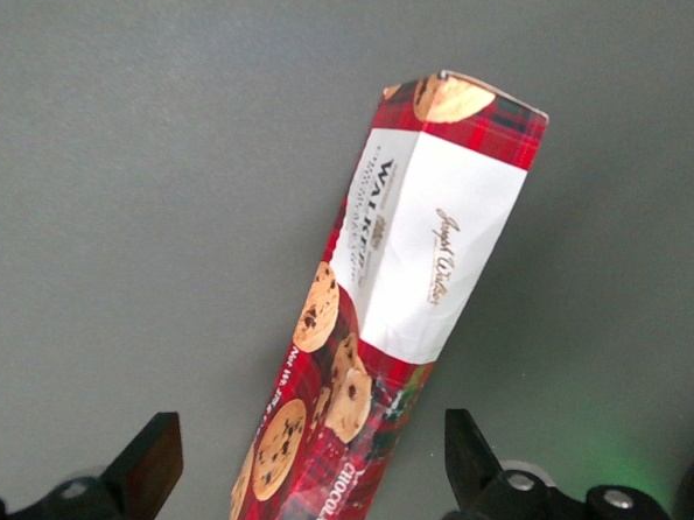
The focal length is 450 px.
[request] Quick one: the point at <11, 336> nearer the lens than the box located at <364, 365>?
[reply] No
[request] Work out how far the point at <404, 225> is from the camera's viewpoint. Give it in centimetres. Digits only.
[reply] 14.6
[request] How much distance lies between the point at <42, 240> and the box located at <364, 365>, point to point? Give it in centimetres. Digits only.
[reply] 17.2
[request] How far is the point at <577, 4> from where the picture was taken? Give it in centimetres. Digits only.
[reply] 21.5
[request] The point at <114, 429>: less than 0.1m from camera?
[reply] No
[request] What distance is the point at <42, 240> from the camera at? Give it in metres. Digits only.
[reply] 0.217
